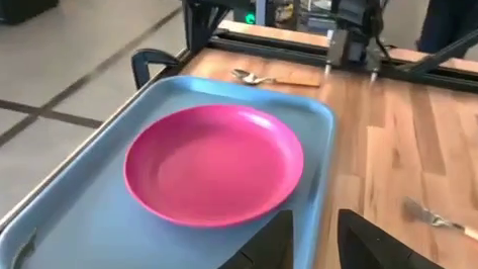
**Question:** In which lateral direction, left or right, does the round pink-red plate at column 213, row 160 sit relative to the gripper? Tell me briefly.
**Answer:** The round pink-red plate at column 213, row 160? left.

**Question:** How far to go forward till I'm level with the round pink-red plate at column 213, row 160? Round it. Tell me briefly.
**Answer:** Around 0.38 meters to go.

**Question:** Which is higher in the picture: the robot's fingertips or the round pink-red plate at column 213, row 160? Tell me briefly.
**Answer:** The round pink-red plate at column 213, row 160 is higher in the picture.

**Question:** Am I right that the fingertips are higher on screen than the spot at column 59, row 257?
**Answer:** Yes.

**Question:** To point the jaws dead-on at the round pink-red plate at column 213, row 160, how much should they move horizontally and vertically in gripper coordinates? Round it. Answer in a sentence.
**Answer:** Move 0.13 meters to the left and 0.10 meters down.

